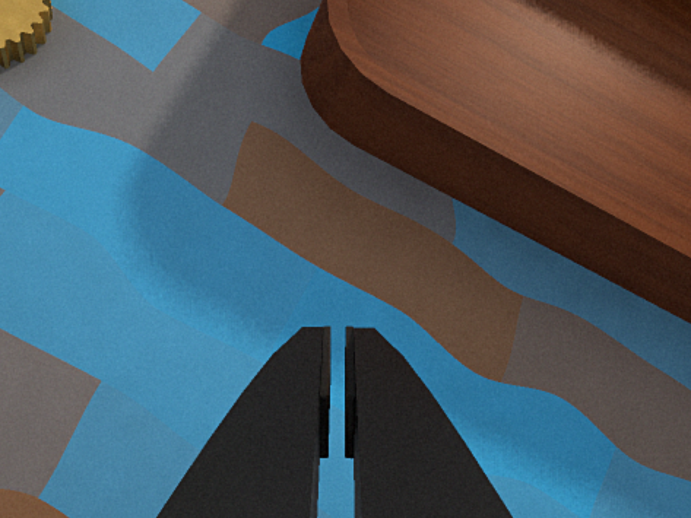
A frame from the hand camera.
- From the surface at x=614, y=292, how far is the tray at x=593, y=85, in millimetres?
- That's roughly 98 millimetres.
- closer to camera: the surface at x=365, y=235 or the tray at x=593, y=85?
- The closer one is the surface at x=365, y=235.
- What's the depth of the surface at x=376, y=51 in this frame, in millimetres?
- Somewhere near 276 millimetres.
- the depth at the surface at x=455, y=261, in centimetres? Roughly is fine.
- It's 26 centimetres away.
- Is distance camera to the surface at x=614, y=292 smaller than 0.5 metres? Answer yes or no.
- Yes
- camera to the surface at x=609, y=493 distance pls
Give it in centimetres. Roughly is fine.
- Roughly 25 centimetres from the viewpoint.
